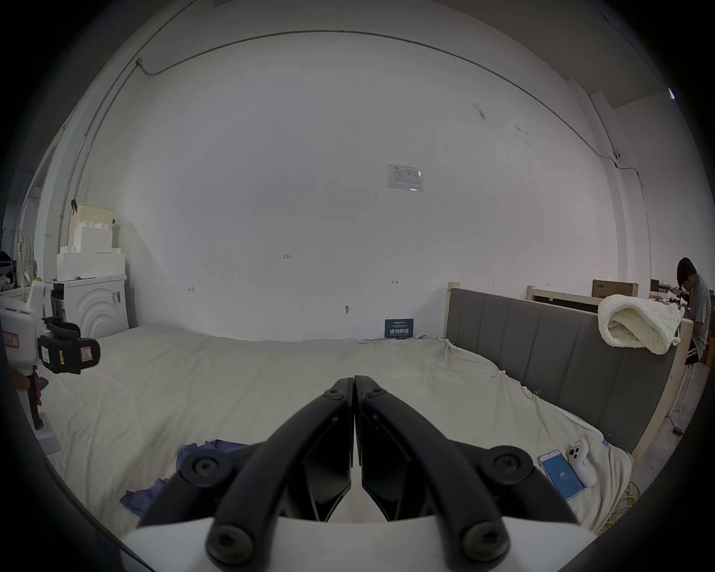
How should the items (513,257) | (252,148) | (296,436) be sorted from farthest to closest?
(513,257) → (252,148) → (296,436)

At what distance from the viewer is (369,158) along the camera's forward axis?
3.685 ft

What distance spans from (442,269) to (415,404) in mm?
894

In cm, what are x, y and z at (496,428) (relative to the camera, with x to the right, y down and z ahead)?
(35.6, 36.3, 38.5)

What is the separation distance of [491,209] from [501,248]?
29.0 centimetres

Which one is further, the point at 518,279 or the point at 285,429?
the point at 518,279

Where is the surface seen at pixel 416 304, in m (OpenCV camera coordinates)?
(0.347, 0.107, 1.233)

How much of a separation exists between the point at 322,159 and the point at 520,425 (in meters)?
1.47

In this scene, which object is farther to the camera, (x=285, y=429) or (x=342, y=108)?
(x=342, y=108)

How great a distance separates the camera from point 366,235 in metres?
1.16

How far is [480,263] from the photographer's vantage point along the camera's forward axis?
4.154ft

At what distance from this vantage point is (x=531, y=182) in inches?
50.39

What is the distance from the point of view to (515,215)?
1.28 meters

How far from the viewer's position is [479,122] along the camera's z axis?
118.3cm

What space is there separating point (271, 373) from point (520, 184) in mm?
2100

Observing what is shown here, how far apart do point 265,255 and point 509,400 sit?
1.27 metres

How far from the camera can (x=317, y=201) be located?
1112 mm

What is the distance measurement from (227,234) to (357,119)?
1081mm

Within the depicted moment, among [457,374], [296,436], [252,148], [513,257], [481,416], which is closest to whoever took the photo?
[296,436]

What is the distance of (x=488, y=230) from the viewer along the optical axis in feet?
4.11

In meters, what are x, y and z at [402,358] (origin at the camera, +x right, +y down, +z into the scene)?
(0.194, 0.316, 0.880)

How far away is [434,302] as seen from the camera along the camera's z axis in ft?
4.09
